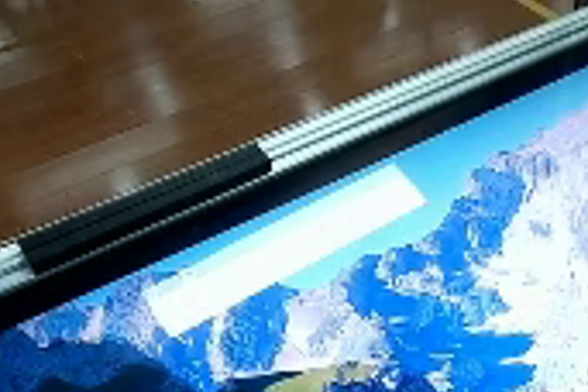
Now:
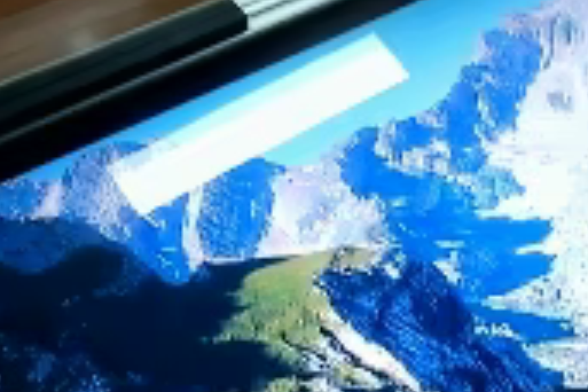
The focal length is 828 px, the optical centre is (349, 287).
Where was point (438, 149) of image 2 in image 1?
[432, 273]
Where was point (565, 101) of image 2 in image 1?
[545, 228]
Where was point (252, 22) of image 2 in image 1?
[275, 164]
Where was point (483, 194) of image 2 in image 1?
[472, 312]
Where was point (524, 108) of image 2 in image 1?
[508, 235]
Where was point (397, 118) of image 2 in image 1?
[396, 246]
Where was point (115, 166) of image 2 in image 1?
[149, 292]
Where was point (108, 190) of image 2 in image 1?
[143, 313]
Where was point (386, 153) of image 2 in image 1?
[386, 277]
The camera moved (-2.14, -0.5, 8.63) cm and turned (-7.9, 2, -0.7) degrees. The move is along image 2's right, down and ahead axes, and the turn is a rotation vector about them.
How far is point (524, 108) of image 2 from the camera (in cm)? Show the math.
In image 1: (508, 235)
Lens distortion: small
Corrected for the turn = (508, 235) rotated by (7.9, -2, 0.7) degrees = (482, 121)
Shift in x = 482 - 524 = -42 px
Pixels from centre = 482 - 349 = 133 px
Depth = (focal length * move right - pixels from centre * move ahead) / shift = (828 * (-2.14) - 133 * 8.63) / (-42) = (-1771.92 - 1147.79) / (-42) = -2919.71 / (-42) = 69.5 cm
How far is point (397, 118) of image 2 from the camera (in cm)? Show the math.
In image 1: (396, 246)
Lens distortion: small
Corrected for the turn = (396, 246) rotated by (7.9, -2, 0.7) degrees = (369, 131)
Shift in x = 369 - 397 = -28 px
Pixels from centre = 369 - 349 = 20 px
Depth = (focal length * move right - pixels from centre * move ahead) / shift = (828 * (-2.14) - 20 * 8.63) / (-28) = (-1771.92 - 172.6) / (-28) = -1944.52 / (-28) = 69.4 cm
